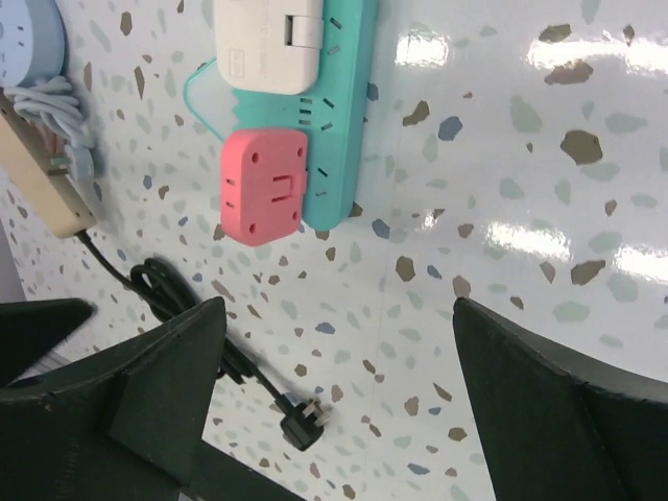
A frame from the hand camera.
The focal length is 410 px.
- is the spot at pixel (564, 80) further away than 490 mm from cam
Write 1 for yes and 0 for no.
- 0
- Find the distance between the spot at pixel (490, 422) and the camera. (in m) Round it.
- 0.11 m
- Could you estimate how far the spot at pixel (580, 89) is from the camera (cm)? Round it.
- 20 cm
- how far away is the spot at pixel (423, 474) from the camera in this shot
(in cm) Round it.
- 35 cm
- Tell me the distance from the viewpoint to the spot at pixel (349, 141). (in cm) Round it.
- 25 cm
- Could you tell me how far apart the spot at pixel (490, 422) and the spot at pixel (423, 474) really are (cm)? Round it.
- 28 cm
